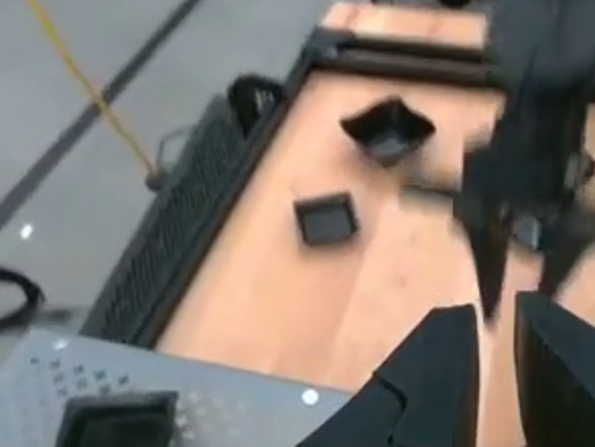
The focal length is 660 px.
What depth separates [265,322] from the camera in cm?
63.4

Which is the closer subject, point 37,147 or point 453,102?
point 453,102

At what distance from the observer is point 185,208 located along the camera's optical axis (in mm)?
1163

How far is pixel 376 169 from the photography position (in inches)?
29.57

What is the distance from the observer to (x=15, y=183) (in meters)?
2.175

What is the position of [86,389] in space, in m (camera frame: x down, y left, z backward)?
(0.100, 0.124, -0.433)

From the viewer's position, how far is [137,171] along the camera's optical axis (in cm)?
213.5

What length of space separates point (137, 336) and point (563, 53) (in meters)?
0.450

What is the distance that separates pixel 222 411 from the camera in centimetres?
40.8

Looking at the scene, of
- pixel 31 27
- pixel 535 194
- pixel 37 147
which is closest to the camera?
pixel 535 194

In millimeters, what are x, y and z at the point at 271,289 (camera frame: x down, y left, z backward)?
(63, 22, -658)

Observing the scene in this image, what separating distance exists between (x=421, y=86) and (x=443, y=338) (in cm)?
79.8

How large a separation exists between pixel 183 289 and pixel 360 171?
23.2cm

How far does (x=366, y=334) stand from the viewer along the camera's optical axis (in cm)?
60.6

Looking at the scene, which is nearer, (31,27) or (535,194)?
(535,194)

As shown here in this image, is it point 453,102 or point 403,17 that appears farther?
point 403,17

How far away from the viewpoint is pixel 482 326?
0.587 meters

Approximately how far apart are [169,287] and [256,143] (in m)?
0.216

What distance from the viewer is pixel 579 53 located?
1.066 feet

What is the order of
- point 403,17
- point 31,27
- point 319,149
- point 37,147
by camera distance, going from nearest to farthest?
point 319,149, point 403,17, point 37,147, point 31,27

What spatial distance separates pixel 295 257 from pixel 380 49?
0.363 metres

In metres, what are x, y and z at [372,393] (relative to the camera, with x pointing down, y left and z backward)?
(0.018, -0.008, -0.072)

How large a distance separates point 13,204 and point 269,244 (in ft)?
5.332
